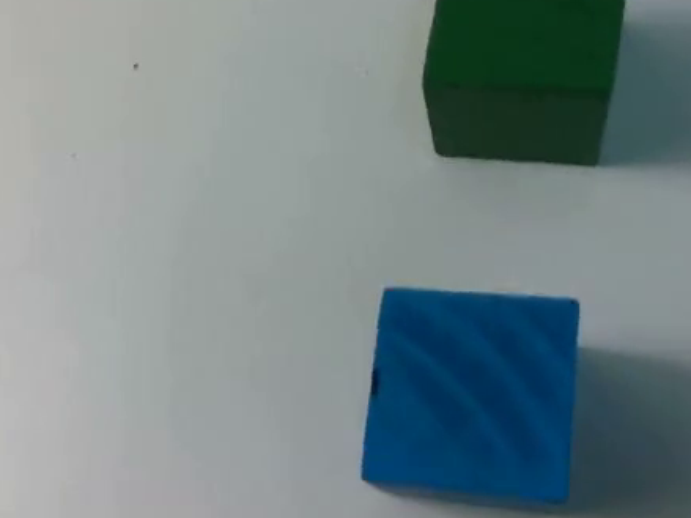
<question>Would you be wrong to say the green cube at [528, 55] is in neither the centre nor the right of the picture?
1. yes
2. no</question>
<answer>1</answer>
<question>Could the gripper sweep through the whole left half of the photo and hit the blue cube at [472, 395]?
1. no
2. yes</question>
<answer>1</answer>
